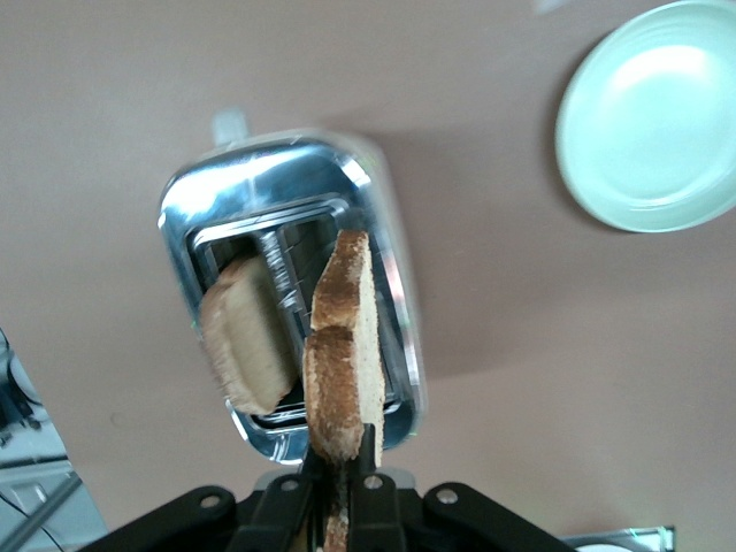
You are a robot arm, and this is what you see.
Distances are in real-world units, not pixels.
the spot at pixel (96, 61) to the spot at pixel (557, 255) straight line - 0.506 metres
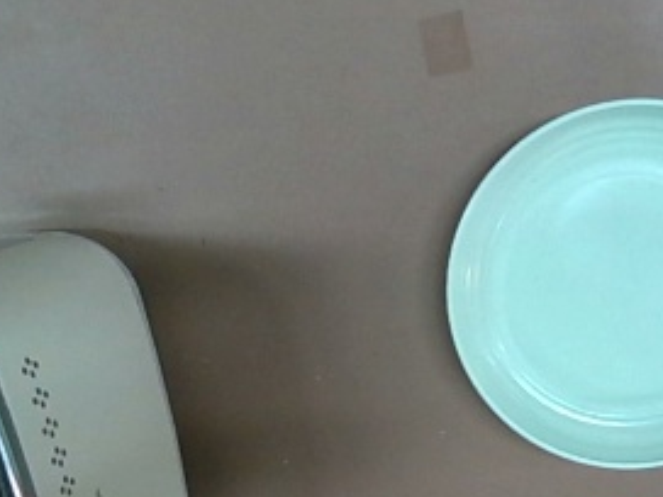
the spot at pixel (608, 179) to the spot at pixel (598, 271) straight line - 0.050 metres
